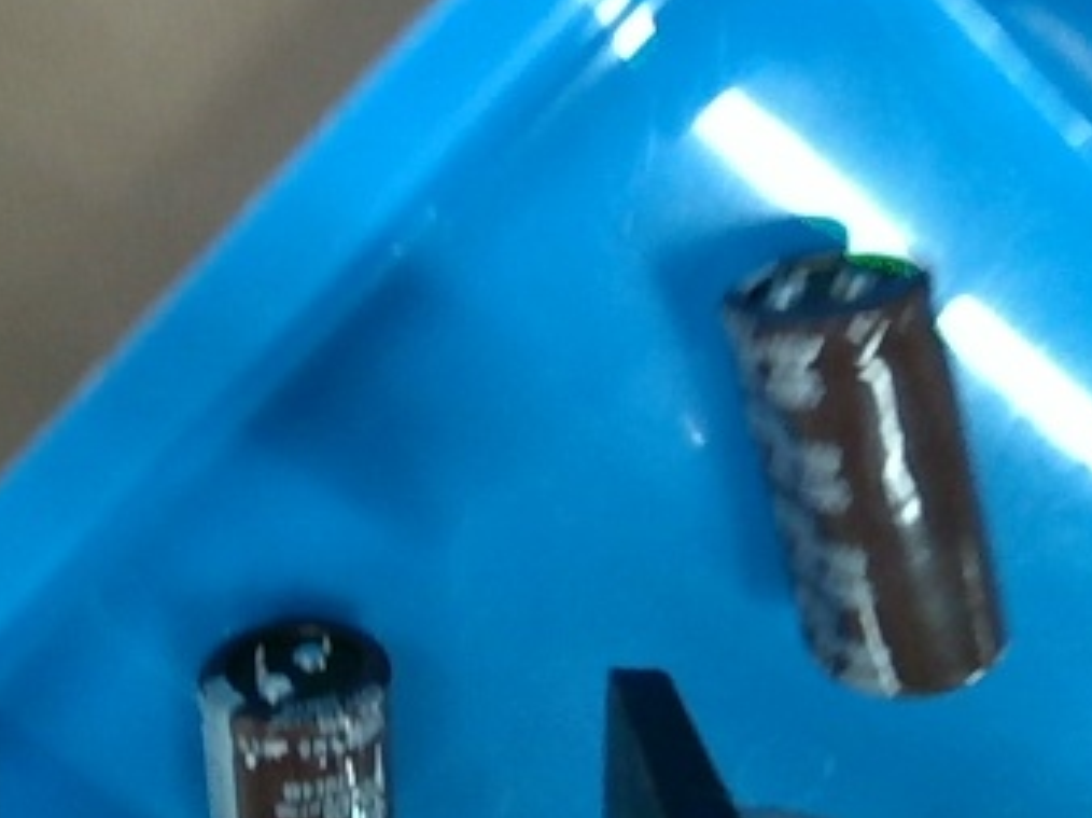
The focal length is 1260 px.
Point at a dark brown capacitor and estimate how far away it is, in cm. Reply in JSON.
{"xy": [848, 370], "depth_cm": 16.8}
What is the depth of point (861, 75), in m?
0.18
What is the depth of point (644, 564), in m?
0.21
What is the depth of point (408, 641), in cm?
21.0
